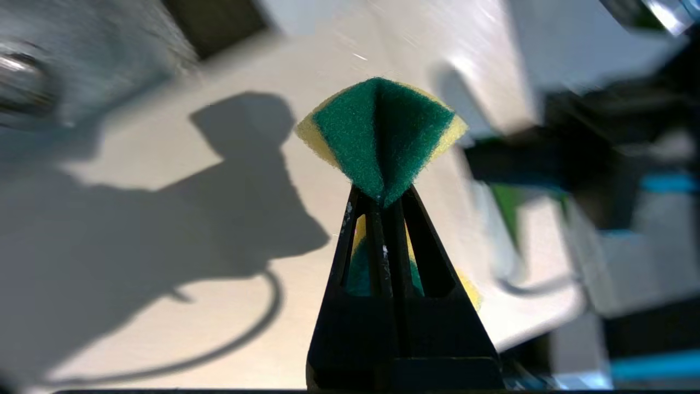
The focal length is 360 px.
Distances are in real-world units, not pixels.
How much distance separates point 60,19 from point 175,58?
15.4 cm

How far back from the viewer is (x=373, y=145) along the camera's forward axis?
11.2cm

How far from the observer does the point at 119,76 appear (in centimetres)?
55.5

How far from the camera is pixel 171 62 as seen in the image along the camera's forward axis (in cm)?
60.3

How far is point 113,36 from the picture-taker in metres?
0.553

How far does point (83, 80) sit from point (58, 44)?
5.5 cm

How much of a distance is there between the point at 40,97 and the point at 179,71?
0.642 ft

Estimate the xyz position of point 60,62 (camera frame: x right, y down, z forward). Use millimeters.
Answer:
(-416, -197, 510)

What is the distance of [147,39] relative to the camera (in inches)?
22.97

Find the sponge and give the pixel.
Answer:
(383,132)

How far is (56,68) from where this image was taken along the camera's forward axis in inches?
19.93

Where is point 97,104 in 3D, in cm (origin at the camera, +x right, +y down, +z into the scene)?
(-37.9, -14.3, 53.2)

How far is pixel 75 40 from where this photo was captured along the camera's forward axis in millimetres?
523

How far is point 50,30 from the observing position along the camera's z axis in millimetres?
506
